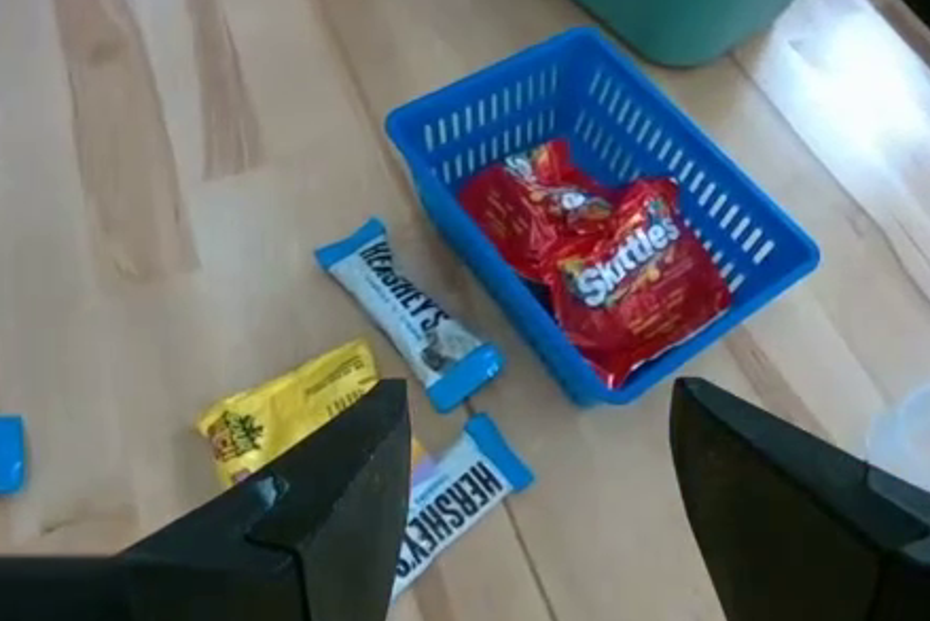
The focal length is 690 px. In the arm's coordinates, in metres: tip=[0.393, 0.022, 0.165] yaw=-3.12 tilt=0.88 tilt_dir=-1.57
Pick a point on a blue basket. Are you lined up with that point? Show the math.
Blue basket: at (753, 240)
Spot straight below the gripper: (509, 573)
Gap right in the picture ~ 0.103 m
Gap up in the picture ~ 0.127 m
Picture right, in the arm's axes = (cos(yaw), sin(yaw)) = (cos(-3.12), sin(-3.12)) = (-1.000, -0.022)
Picture up, in the arm's axes = (-sin(yaw), cos(yaw)) = (0.022, -1.000)
Move = gap right * picture right + gap up * picture up = 0.103 * (-1.000, -0.022) + 0.127 * (0.022, -1.000) = (-0.100, -0.129) m
Target = tip + move = (0.393, 0.022) + (-0.100, -0.129) = (0.293, -0.107) m
Length of the move = sqrt((-0.100)**2 + (-0.129)**2) = 0.163 m
Lined up (within 0.02 m)? 0.163 >= 0.02, so no
